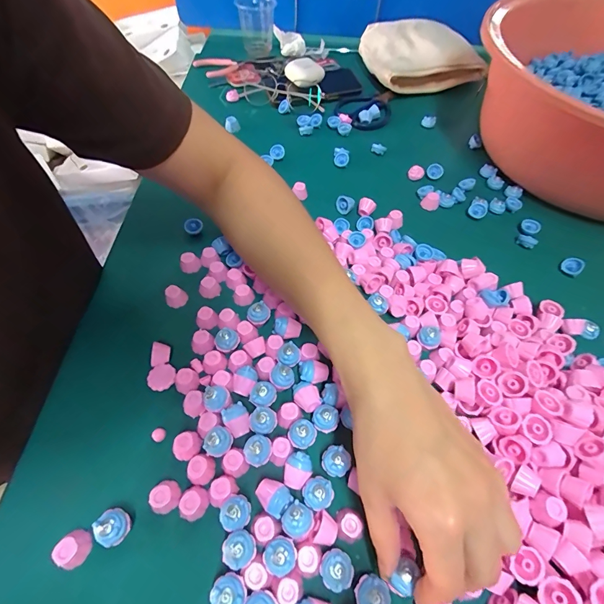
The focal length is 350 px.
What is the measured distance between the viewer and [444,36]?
1.810 ft

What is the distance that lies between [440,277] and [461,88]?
397 mm

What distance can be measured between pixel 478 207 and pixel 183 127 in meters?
0.333

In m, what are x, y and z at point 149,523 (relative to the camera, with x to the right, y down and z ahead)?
(-0.105, 0.153, 0.244)

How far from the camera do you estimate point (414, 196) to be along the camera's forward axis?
44.0cm

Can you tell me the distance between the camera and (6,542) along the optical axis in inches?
9.26

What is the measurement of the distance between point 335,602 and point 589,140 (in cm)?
44.3

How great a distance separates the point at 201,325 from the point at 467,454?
0.231 meters

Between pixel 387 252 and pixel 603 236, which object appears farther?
pixel 603 236

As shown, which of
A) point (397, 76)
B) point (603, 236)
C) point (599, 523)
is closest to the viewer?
point (599, 523)

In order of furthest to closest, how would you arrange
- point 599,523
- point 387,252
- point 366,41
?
1. point 366,41
2. point 387,252
3. point 599,523

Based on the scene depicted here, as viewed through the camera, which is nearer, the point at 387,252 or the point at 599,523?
the point at 599,523

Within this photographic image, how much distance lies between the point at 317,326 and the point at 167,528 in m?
0.173

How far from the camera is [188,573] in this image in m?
0.229

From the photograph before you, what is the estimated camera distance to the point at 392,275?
1.139 ft

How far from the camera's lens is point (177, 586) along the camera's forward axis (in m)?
0.225

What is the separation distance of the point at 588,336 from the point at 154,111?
0.409m

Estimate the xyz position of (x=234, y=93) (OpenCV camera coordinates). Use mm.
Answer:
(-102, -315, 533)

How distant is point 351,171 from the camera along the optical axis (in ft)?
1.600

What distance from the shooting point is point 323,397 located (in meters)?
0.281

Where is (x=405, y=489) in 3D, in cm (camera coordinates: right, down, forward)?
(5.4, 9.7, 18.3)

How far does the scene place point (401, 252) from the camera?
0.367 m
